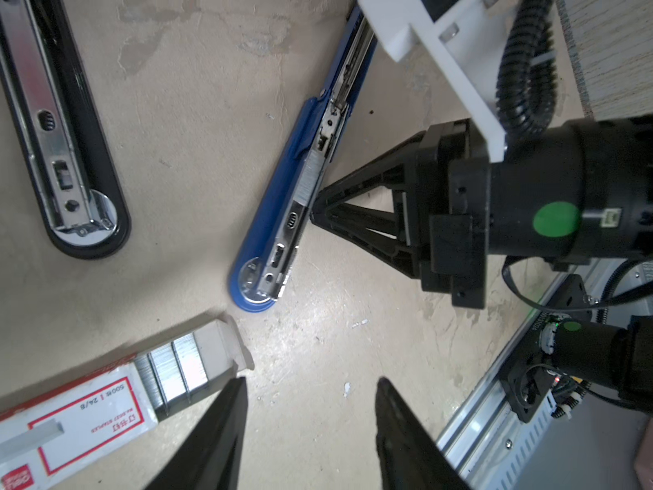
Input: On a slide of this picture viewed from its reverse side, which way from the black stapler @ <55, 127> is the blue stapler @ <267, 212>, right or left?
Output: Left.
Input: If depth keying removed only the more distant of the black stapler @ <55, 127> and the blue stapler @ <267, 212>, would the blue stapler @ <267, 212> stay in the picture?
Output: No.
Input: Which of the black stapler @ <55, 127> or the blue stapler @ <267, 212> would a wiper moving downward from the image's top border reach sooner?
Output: The black stapler.
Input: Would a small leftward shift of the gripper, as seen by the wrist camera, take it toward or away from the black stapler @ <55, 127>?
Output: Toward.
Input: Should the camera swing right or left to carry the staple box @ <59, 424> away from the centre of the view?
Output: Right.
